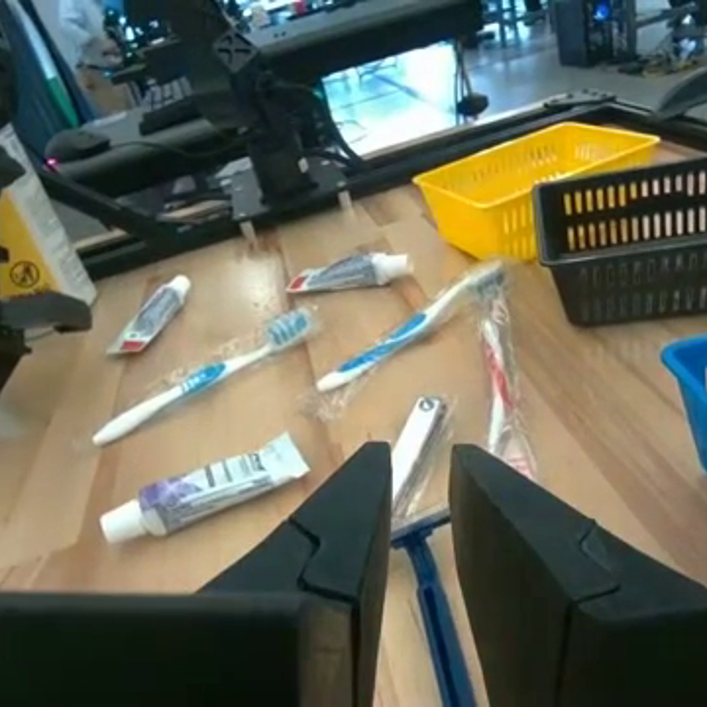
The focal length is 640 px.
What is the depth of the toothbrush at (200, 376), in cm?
41.7
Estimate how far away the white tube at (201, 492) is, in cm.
30.2
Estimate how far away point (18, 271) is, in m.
0.548
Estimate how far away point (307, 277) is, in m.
0.521
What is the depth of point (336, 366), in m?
0.409
